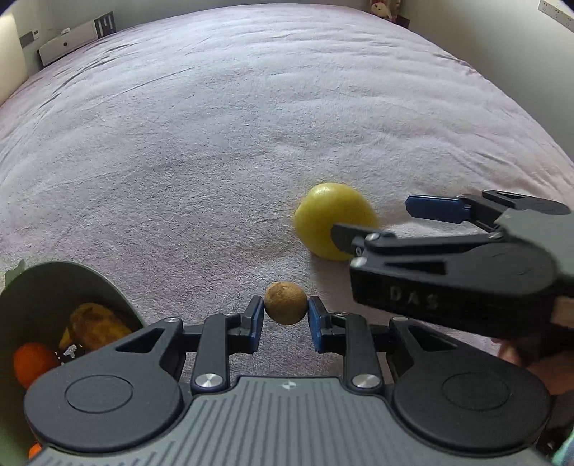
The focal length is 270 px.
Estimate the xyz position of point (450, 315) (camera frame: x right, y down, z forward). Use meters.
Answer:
(0.055, 0.026, 0.077)

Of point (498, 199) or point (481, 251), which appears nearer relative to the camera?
point (481, 251)

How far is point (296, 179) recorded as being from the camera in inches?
10.25

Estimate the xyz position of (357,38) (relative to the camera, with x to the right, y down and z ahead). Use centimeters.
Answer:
(19.3, -56.7, 58.0)

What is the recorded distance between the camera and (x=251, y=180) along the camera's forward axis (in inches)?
10.12

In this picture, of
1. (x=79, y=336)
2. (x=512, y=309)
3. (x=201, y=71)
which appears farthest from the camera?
(x=201, y=71)

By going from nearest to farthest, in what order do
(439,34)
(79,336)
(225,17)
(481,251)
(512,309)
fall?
(512,309) → (481,251) → (79,336) → (225,17) → (439,34)

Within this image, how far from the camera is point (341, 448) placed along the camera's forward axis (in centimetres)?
4.0

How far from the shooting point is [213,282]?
0.663 feet

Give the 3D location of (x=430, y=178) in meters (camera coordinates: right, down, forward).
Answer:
(0.160, -0.069, 0.268)

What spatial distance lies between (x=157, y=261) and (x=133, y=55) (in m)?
0.721

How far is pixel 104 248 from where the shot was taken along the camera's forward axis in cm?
21.2

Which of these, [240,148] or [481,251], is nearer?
[481,251]

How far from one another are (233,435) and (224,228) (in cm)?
19.5

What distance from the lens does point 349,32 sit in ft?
2.041

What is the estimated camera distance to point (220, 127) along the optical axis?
306 mm

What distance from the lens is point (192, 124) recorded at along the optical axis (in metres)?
0.312

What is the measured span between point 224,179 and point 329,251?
0.433 ft

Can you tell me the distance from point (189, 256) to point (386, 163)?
0.225 m

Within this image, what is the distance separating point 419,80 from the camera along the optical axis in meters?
0.439

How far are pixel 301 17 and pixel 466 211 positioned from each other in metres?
0.964

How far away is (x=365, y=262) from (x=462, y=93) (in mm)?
601

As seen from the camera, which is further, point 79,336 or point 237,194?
point 237,194
